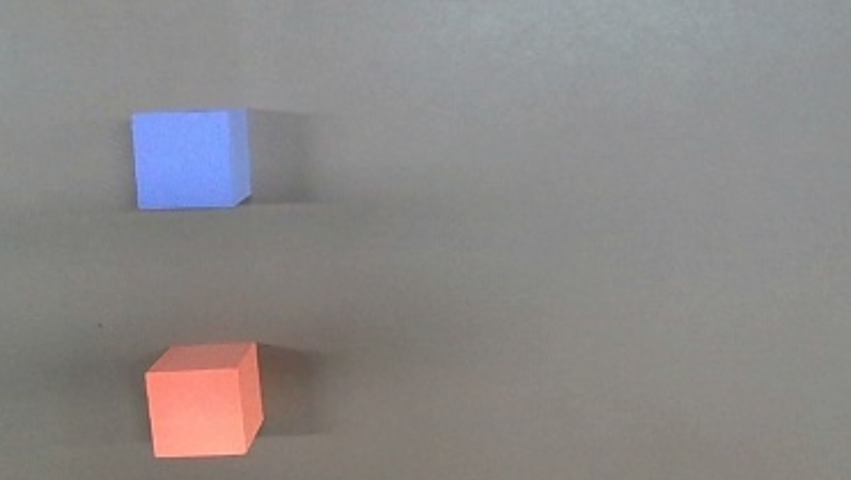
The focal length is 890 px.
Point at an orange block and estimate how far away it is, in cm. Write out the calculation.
Position in the image: (203, 389)
Edges: (200, 345), (208, 455)
Apparent span = sqrt((208 - 200)^2 + (455 - 345)^2) = 110 px
Real span ≈ 7.6 cm
Depth = focal length * real span / apparent span = 890 * 7.6 / 110 = 61.5 cm
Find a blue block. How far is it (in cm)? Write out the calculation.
Position in the image: (191, 155)
Edges: (190, 112), (194, 208)
Apparent span = sqrt((194 - 190)^2 + (208 - 112)^2) = 96 px
Real span ≈ 6.0 cm
Depth = focal length * real span / apparent span = 890 * 6.0 / 96 = 55.6 cm
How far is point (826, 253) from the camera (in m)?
0.620
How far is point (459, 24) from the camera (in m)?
0.593
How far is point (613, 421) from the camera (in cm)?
64.5
